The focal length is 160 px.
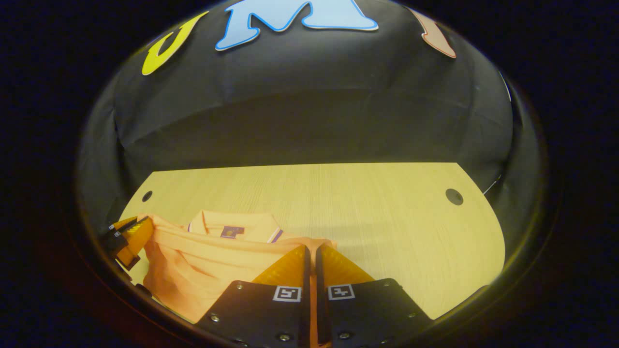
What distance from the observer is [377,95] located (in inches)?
9.60

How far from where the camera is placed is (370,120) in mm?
282

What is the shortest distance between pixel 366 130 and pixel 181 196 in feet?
1.516

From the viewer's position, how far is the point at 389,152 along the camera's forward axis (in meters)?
0.328

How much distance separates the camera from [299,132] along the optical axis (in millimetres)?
307

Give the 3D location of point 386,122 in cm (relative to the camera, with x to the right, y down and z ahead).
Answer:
(16.3, -13.5, 28.1)

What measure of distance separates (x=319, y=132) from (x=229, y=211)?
0.247m

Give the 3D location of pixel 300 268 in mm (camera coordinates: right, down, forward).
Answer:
(-7, 74, 95)

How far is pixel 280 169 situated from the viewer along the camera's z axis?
1.102ft

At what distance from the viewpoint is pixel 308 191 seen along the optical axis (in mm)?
277

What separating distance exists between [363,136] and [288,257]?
11.63 inches

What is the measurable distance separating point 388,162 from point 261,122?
312 millimetres

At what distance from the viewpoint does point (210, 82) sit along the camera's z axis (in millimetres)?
221

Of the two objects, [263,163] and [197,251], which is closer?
[197,251]

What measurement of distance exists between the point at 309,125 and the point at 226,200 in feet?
0.775

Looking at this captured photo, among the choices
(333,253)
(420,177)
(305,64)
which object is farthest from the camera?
(420,177)

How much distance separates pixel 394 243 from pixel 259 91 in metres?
0.374

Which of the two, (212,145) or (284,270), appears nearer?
(284,270)

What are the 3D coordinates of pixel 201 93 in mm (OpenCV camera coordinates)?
(-248, -221, 234)

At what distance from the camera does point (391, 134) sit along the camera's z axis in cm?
29.9

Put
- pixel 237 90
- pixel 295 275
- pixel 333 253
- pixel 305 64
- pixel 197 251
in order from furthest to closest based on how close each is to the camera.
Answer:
1. pixel 237 90
2. pixel 305 64
3. pixel 197 251
4. pixel 333 253
5. pixel 295 275

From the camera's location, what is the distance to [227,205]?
0.257m

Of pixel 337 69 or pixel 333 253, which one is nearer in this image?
pixel 333 253
